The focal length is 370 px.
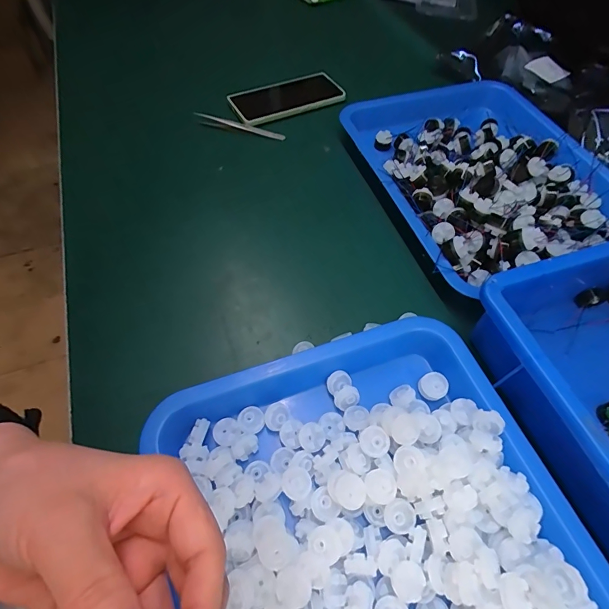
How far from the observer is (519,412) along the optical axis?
296mm

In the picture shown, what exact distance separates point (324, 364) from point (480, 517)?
0.150m

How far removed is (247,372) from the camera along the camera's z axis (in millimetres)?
290

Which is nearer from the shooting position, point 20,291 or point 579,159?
point 579,159

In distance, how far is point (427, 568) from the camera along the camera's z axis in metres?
0.232

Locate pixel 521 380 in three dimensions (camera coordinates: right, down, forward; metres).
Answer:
(0.173, 0.060, 0.293)

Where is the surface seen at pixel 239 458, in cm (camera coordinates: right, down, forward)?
(-4.9, 11.6, 27.6)

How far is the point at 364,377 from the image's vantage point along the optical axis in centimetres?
32.5

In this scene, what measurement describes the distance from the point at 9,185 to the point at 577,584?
1509 millimetres

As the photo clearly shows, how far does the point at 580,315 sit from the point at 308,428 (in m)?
0.282

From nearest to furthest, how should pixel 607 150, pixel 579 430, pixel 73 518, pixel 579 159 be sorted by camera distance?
pixel 73 518 < pixel 579 430 < pixel 579 159 < pixel 607 150

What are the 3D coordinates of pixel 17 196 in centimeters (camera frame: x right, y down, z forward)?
(-88.7, -33.3, 113.4)

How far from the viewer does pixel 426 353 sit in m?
0.322

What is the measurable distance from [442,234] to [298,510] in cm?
27.8

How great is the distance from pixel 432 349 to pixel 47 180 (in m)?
1.275

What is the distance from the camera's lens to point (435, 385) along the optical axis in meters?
0.297

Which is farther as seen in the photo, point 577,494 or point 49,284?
point 49,284

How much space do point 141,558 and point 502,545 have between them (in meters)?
0.219

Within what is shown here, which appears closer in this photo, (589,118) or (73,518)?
(73,518)

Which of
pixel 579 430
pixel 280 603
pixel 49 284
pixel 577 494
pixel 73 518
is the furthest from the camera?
pixel 49 284

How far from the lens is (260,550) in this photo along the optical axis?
0.228 m

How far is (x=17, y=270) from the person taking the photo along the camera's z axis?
108.0 centimetres

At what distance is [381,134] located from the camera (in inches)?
18.69
